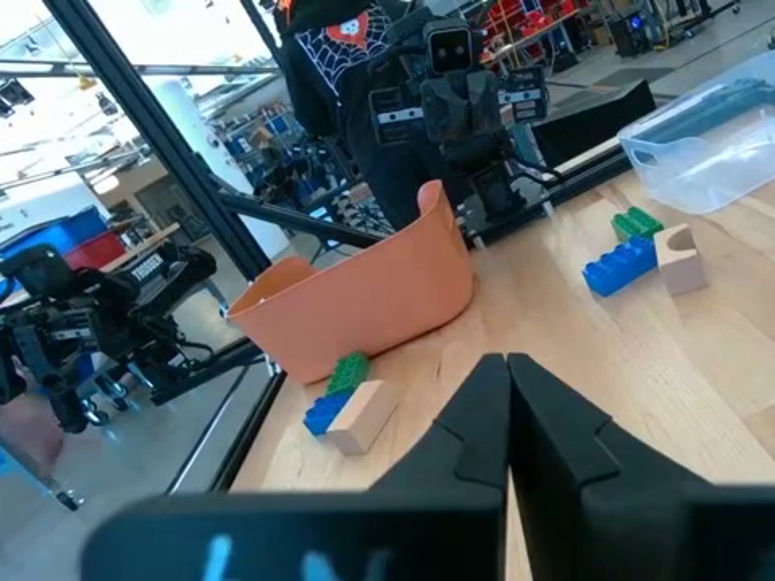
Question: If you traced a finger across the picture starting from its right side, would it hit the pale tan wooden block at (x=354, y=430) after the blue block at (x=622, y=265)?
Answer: Yes.

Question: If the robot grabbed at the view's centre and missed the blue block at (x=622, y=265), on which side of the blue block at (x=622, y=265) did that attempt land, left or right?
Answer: Left.

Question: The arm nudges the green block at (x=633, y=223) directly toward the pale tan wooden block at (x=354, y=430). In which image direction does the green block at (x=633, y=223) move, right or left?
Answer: Left.

